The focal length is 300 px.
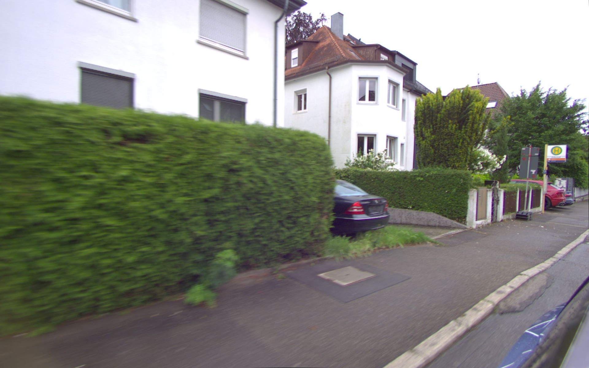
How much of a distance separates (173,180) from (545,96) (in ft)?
107

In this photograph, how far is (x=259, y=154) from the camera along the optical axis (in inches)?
156

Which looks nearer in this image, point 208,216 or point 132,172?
point 132,172

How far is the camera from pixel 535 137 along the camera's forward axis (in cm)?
2414

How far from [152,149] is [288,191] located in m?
1.96

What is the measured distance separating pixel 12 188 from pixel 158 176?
3.58 feet

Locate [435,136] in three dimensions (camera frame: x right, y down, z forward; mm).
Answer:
(5105, -1504, 10741)

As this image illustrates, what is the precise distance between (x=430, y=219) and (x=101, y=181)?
34.0 ft

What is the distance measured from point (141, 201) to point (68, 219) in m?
0.59

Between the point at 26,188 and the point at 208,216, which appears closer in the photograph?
the point at 26,188

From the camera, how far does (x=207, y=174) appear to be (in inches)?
134

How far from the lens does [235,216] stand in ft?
12.4

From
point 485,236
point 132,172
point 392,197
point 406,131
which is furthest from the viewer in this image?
point 406,131

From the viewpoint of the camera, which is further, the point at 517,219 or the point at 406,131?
the point at 406,131

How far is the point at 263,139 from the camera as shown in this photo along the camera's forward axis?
411cm

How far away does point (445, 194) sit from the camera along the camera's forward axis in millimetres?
10427

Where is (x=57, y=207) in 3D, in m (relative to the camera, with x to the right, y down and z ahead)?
(-1.97, 0.22, 2.57)

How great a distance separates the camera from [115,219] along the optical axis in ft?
9.20

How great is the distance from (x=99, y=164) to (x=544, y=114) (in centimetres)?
3356

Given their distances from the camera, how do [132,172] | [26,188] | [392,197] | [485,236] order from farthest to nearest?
[392,197]
[485,236]
[132,172]
[26,188]

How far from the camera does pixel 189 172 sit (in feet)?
10.7

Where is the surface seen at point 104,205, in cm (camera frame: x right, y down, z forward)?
(-169, 21, 276)

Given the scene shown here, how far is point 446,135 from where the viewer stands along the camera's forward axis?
34.6 ft
